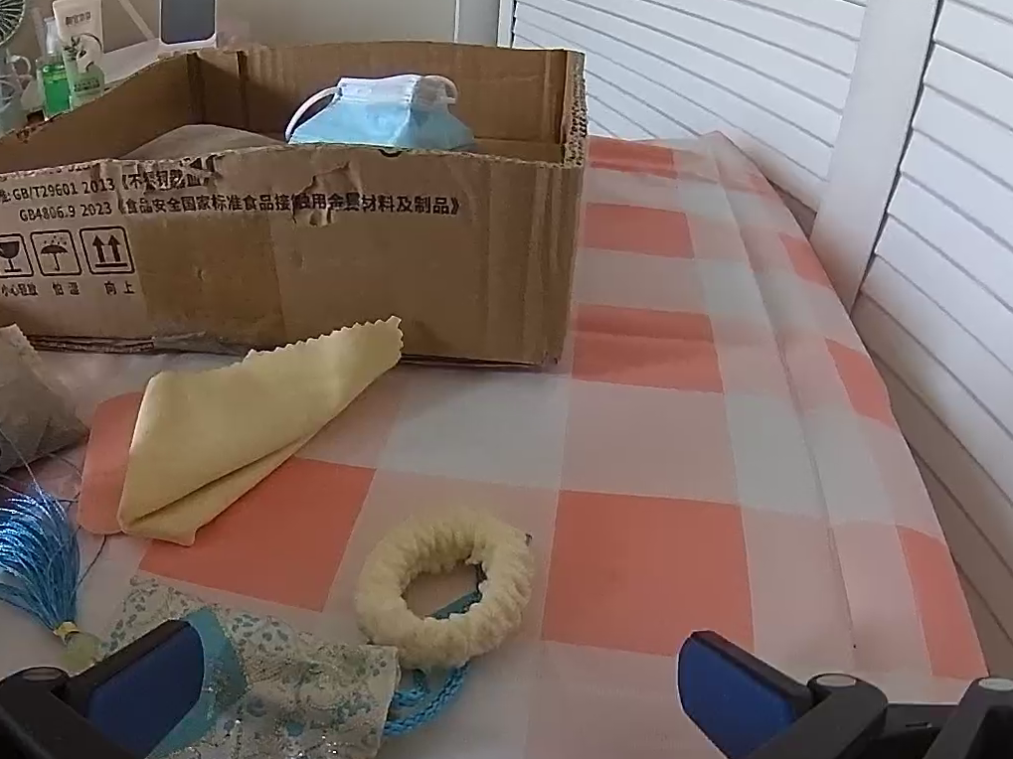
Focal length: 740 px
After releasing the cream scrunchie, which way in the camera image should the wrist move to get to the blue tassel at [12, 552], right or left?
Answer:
left
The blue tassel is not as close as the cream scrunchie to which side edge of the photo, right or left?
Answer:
right
